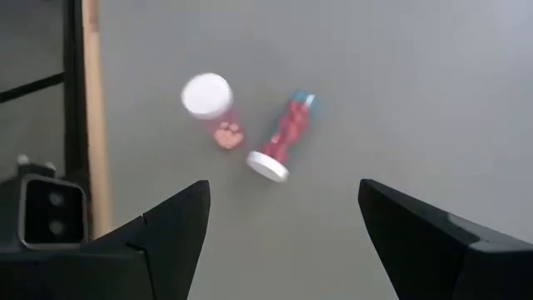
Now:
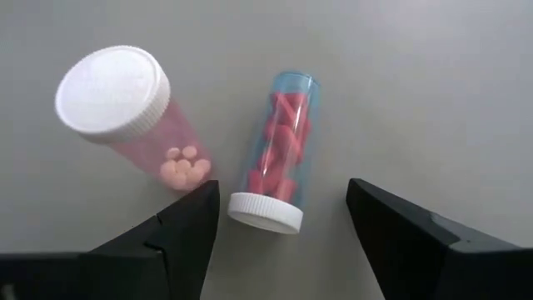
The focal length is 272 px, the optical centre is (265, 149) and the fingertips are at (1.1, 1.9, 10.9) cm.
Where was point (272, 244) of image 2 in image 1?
[268, 185]
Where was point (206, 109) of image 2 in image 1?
[248, 103]
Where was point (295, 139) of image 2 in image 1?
[295, 130]
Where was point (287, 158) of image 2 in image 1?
[287, 140]
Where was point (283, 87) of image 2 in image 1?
[296, 98]
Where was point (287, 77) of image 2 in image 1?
[300, 93]
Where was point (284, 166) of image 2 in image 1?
[284, 144]
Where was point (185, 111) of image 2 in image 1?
[235, 101]
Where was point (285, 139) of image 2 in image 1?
[288, 129]
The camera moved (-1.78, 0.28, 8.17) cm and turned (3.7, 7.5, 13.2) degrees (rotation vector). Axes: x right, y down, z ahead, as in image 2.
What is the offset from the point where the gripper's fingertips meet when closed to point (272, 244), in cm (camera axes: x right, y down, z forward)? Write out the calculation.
Same point in image 1: (268, 185)
Lens distortion: small
With the camera's turn undone = (268, 185) rotated by (-3.7, -7.5, -13.2) degrees = (243, 206)
Disparity in y = 206 - 244 = -38 px
Pixels from centre = 206 - 149 = 57 px
Depth = (focal length * move down - pixels from centre * move ahead) / disparity = (272 * 0.28 - 57 * 8.17) / (-38) = (76.16 - 465.69) / (-38) = -389.53 / (-38) = 10.3 cm
Right of the camera = (x - centre x) * depth / focal length = (272 - 265) * 10.3 / 272 = 0.3 cm
Down from the camera = (y - centre y) * depth / focal length = (244 - 149) * 10.3 / 272 = 3.6 cm
Offset = (right, down, depth) - fingertips = (0.3, 3.6, 10.3) - (1.1, 1.9, 10.9) = (-0.8, 1.7, -0.6) cm
Would the fingertips close on that exact spot? maybe
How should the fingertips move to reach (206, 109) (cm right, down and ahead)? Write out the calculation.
Same point in image 1: (248, 103)
Lens distortion: small
With the camera's turn undone = (248, 103) rotated by (-3.7, -7.5, -13.2) degrees = (204, 129)
Disparity in y = 129 - 109 = 20 px
Pixels from centre = 129 - 149 = -20 px
Depth = (focal length * move down - pixels from centre * move ahead) / disparity = (272 * 0.28 - (-20) * 8.17) / 20 = (76.16 - (-163.4)) / 20 = 239.56 / 20 = 12.0 cm
Right of the camera = (x - centre x) * depth / focal length = (206 - 265) * 12.0 / 272 = -2.6 cm
Down from the camera = (y - centre y) * depth / focal length = (109 - 149) * 12.0 / 272 = -1.8 cm
Offset = (right, down, depth) - fingertips = (-2.6, -1.8, 12.0) - (1.1, 1.9, 10.9) = (-3.7, -3.7, 1.1) cm
Would the fingertips close on that exact spot? no
